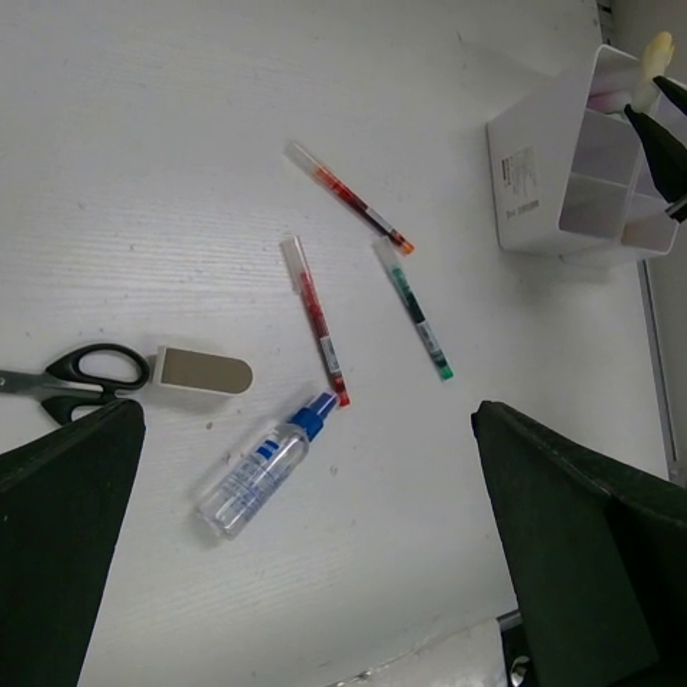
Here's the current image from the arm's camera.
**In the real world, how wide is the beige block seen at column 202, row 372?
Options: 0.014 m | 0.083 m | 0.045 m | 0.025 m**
0.025 m

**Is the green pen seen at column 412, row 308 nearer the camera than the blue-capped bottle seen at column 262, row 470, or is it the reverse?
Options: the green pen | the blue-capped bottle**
the blue-capped bottle

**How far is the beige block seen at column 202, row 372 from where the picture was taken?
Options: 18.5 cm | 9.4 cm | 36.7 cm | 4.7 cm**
36.7 cm

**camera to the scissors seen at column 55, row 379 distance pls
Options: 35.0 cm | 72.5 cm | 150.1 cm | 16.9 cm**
35.0 cm

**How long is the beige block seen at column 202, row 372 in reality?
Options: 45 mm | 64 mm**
64 mm

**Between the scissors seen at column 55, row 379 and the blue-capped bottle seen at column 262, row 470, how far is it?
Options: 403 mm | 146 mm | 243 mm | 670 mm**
146 mm

